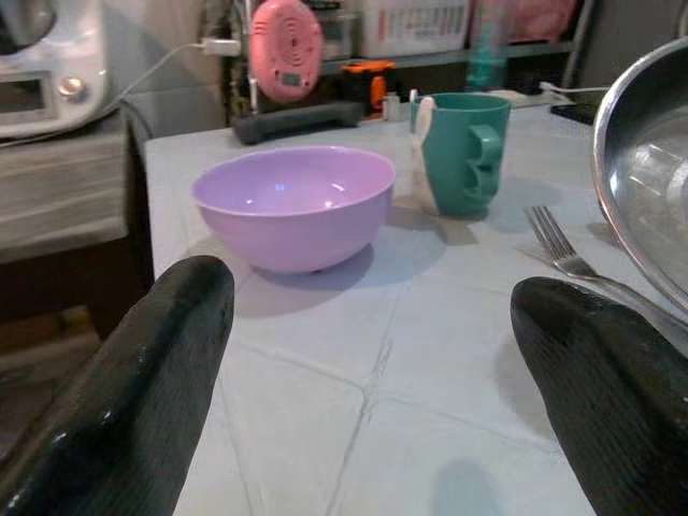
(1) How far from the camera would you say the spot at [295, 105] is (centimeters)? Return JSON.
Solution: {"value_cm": 70.1}
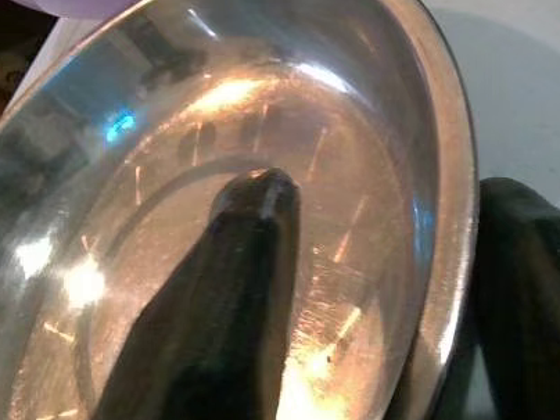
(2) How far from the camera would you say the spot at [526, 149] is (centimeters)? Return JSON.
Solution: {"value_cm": 10.5}
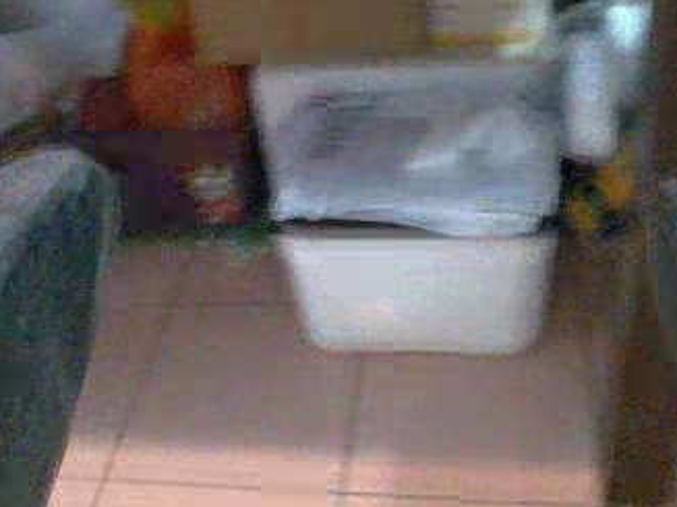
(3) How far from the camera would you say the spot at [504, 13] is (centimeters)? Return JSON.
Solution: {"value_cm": 102.8}
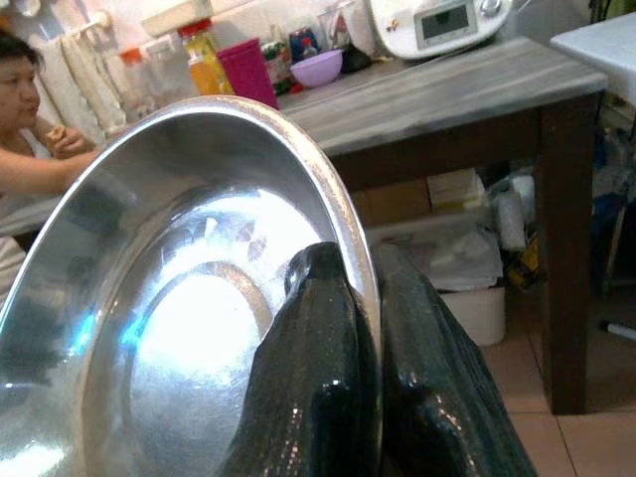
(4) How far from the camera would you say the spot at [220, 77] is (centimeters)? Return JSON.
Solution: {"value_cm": 93.8}
